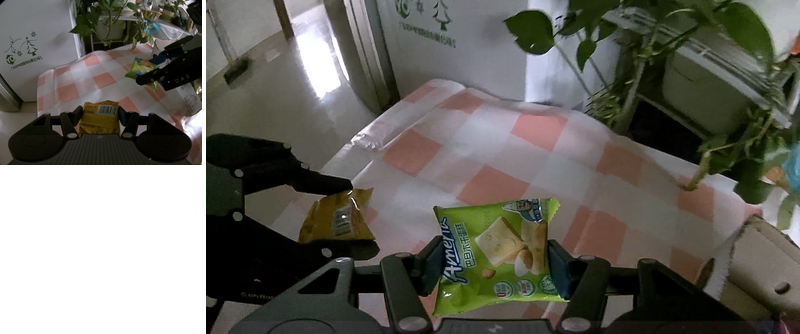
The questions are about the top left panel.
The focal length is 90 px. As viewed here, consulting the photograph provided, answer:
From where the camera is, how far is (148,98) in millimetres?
223

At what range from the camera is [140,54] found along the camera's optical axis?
37.3 cm

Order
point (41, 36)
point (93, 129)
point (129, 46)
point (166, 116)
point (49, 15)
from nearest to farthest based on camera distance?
point (93, 129) < point (166, 116) < point (49, 15) < point (41, 36) < point (129, 46)

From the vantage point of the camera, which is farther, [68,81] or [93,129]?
[68,81]

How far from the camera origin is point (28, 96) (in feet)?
1.622

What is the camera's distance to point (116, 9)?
0.265m

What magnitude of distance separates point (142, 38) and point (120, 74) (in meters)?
0.242

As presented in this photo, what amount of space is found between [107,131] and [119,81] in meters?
0.176

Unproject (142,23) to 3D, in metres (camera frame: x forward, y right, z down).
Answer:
(0.288, 0.170, -0.249)

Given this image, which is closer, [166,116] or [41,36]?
[166,116]

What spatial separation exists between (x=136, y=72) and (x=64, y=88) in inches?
7.77

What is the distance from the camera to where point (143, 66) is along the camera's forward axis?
18.2 centimetres

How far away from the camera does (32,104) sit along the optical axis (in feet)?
1.797

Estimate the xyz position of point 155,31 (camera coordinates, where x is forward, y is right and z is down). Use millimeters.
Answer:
(396, 313, -304)

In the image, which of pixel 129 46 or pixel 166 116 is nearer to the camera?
pixel 166 116

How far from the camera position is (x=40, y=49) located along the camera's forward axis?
0.291 meters

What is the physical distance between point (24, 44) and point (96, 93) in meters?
0.340

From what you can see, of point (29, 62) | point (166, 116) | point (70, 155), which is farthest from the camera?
point (29, 62)

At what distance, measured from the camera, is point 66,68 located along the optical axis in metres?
0.317

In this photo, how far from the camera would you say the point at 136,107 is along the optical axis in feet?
0.690

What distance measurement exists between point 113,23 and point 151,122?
1.081 feet

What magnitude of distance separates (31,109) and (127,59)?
2.212 ft

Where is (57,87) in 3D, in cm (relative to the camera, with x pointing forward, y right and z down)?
(26.5, -12.9, 0.6)
